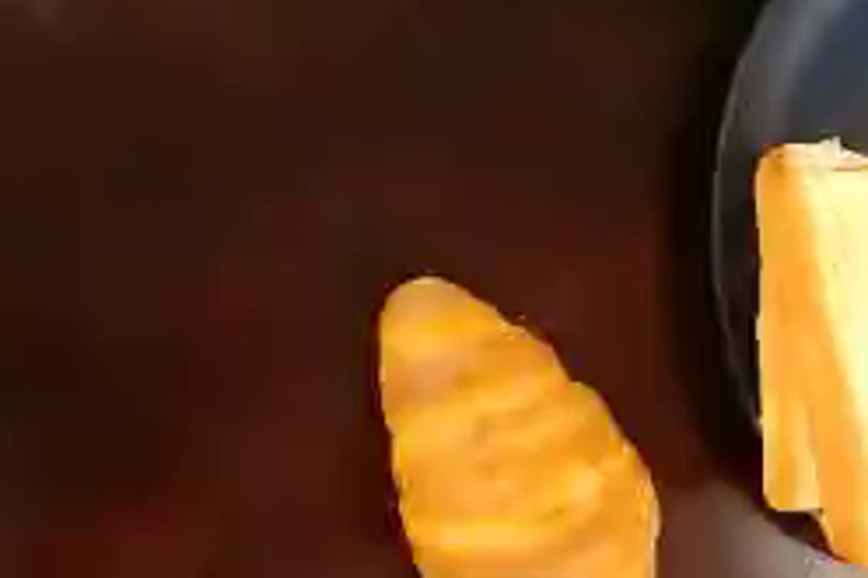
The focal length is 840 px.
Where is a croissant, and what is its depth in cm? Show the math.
Location: (523, 492)
Endpoints: (407, 538), (653, 497)
Span in pixels = sqrt((653 - 407)^2 + (538 - 497)^2) = 249 px
True span: about 6.5 cm
Distance from the camera = focal length * true span / span in pixels = 840 * 6.5 / 249 = 21.9 cm
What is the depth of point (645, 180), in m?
0.259
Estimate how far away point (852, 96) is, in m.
0.280
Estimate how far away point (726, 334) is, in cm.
25.4
